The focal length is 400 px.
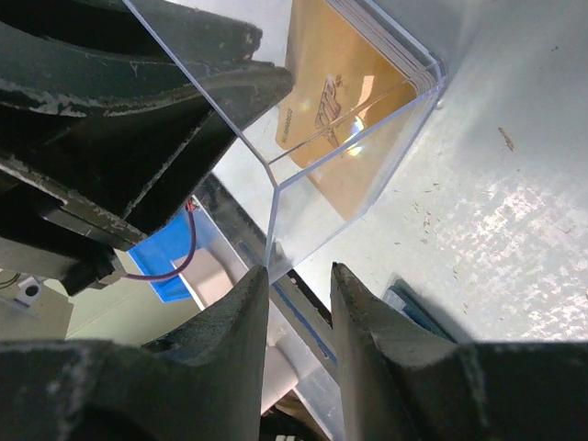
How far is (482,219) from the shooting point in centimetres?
13.1

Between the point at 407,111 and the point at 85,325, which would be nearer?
the point at 407,111

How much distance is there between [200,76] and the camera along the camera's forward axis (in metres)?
0.12

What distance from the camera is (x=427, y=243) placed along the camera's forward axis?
164 mm

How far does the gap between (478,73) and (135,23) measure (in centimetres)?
10.0

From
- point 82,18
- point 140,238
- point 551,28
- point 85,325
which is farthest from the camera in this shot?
point 85,325

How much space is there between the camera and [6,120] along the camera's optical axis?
8.0 cm

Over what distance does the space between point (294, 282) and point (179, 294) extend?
0.49 m

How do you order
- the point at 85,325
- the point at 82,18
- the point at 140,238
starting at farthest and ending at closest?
the point at 85,325 > the point at 140,238 > the point at 82,18

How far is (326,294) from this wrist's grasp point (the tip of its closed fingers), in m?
0.17

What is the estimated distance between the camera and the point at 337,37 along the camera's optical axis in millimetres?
123

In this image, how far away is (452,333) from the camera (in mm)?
186

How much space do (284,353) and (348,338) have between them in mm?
585

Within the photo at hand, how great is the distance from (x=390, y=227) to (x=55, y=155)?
135 millimetres

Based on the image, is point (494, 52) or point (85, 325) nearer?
point (494, 52)

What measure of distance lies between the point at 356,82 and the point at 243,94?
0.124 ft

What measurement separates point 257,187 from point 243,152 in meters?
0.03

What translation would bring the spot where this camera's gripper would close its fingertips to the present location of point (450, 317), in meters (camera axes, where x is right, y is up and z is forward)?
(0.070, -0.027, 0.031)

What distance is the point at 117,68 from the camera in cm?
9.6

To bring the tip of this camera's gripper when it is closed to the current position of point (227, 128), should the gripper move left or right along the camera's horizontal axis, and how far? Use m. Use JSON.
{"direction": "left", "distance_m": 0.026}

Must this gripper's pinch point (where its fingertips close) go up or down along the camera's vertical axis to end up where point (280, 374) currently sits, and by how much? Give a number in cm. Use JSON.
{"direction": "down", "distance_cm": 23.3}

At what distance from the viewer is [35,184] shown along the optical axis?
0.275ft

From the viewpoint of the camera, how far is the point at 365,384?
66 mm

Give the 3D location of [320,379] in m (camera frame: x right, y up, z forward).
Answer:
(0.035, -0.209, 0.516)

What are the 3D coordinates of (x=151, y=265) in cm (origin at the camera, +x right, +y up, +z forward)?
(-26.3, -8.2, 73.3)

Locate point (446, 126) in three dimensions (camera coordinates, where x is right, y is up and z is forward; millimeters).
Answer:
(48, 29, 122)
